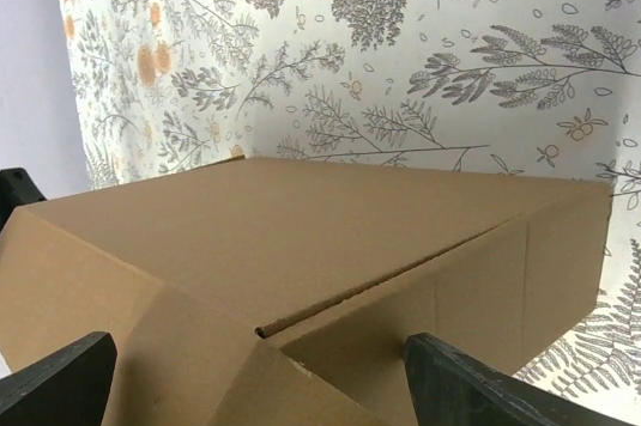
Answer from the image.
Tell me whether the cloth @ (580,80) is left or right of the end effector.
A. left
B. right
B
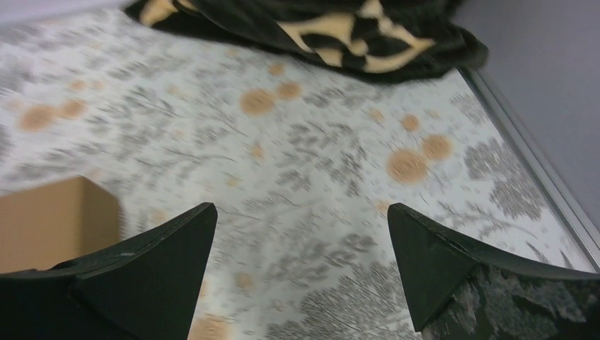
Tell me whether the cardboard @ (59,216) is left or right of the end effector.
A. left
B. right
A
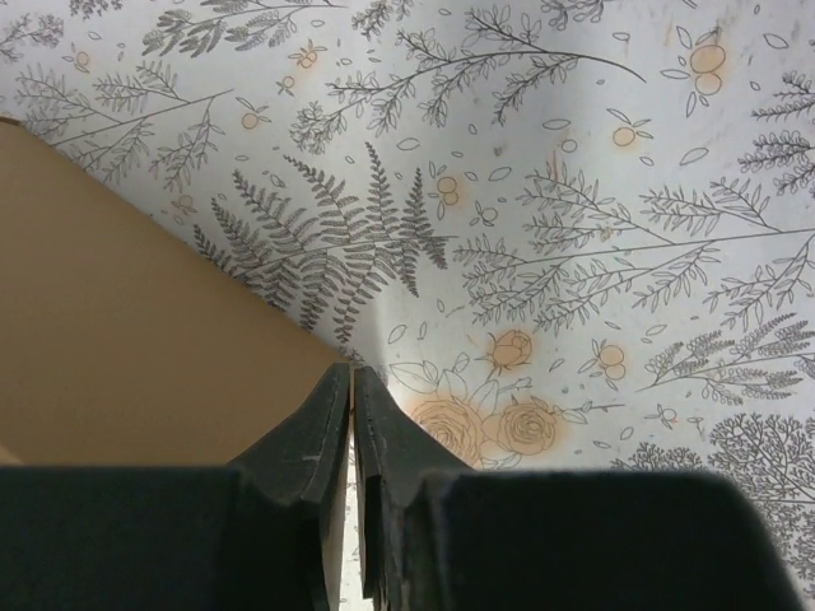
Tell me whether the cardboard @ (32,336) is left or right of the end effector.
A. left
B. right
A
